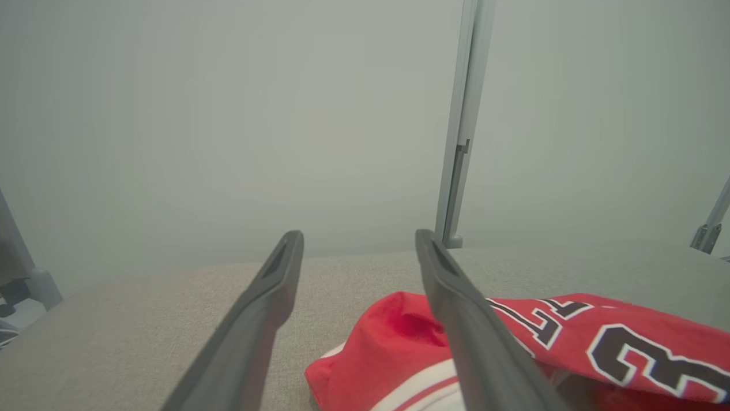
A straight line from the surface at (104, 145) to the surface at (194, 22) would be 30.2 cm long.
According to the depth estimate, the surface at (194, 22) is 51.4 cm from the camera.
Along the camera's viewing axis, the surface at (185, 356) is 25.5 cm out.
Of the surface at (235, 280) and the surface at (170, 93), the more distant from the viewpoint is the surface at (170, 93).
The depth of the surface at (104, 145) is 55.1 cm.
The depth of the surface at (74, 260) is 61.7 cm.
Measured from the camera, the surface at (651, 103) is 74.1 cm away.
